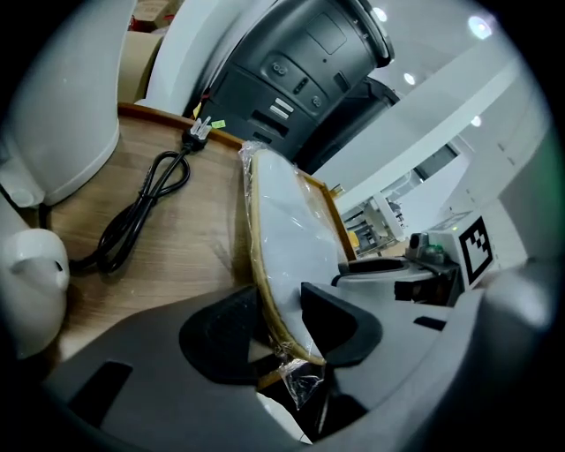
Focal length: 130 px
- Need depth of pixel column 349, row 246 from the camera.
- 0.262m.
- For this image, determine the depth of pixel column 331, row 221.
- 0.283m.
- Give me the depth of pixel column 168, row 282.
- 0.078m.
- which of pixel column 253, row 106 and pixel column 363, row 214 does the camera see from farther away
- Pixel column 363, row 214.
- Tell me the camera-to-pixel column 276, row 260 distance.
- 0.111m.
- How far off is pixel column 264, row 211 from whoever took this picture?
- 0.126m.
